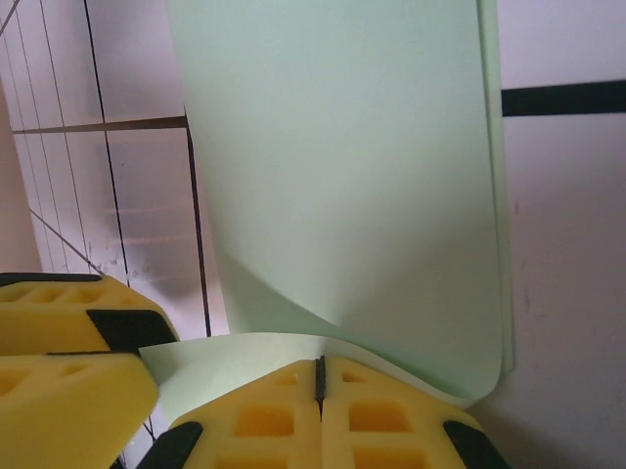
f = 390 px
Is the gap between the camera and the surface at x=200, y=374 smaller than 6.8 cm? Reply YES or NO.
NO.

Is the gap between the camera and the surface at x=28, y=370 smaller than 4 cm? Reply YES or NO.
NO.

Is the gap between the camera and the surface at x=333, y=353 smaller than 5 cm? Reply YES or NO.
NO.

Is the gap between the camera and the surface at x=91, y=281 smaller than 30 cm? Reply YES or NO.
YES.

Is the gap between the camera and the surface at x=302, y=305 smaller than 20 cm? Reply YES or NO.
YES.

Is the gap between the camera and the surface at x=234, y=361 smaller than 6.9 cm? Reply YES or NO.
NO.

